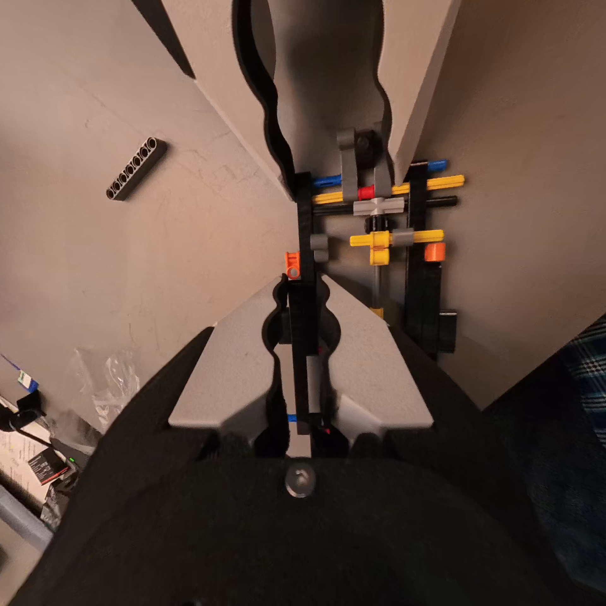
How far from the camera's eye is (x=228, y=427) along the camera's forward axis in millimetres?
63

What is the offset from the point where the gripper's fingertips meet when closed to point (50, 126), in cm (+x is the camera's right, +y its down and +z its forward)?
(-17.6, -10.8, 2.6)

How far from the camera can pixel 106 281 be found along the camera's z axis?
205mm

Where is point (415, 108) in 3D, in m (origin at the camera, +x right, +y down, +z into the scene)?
(0.039, -0.067, 0.088)

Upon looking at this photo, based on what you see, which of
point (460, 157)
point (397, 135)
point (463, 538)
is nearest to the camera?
point (463, 538)

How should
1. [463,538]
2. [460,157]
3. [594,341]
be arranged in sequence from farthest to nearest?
[594,341] → [460,157] → [463,538]

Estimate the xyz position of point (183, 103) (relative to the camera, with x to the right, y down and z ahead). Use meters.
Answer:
(-0.069, -0.116, 0.148)

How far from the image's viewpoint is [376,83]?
87 millimetres

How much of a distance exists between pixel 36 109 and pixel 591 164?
1.064ft

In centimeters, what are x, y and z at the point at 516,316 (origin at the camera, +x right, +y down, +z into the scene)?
(11.0, 0.7, 13.1)

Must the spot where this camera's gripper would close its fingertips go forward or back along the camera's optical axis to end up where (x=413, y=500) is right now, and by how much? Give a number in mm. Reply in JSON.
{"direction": "back", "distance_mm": 105}

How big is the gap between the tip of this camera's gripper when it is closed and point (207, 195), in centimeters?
8.0

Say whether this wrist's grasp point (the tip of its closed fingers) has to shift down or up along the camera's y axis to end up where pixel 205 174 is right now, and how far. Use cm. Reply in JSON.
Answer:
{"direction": "up", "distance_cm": 6.4}

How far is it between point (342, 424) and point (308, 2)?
180 mm

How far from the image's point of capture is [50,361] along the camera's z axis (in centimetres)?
25.7

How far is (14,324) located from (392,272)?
361 mm

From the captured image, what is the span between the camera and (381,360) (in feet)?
0.262

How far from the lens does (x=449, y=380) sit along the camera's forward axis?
74 mm

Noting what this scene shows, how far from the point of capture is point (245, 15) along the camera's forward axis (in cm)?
8.0

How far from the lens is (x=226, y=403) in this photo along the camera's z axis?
0.068 metres

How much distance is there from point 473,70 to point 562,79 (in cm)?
3.3

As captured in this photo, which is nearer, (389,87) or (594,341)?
(389,87)

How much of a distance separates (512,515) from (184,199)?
0.647 feet

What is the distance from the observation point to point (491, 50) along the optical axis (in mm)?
106

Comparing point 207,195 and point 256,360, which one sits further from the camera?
point 207,195

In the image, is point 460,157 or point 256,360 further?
point 460,157

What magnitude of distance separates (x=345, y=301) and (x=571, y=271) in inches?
4.29
